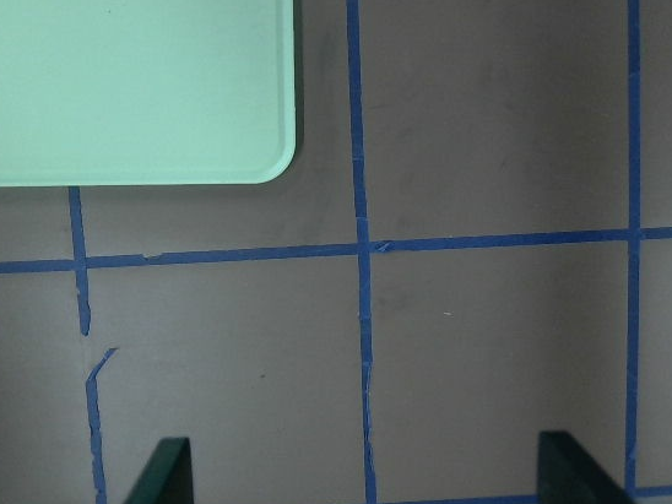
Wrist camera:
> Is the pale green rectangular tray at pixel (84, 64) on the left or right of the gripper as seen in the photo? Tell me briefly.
Left.
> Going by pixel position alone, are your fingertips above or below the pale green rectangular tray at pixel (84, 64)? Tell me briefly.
In the frame, the fingertips are below the pale green rectangular tray at pixel (84, 64).
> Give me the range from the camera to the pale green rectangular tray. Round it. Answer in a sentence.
The camera is 18 inches from the pale green rectangular tray.
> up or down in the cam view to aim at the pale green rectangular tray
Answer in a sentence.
Head up to aim at the pale green rectangular tray.
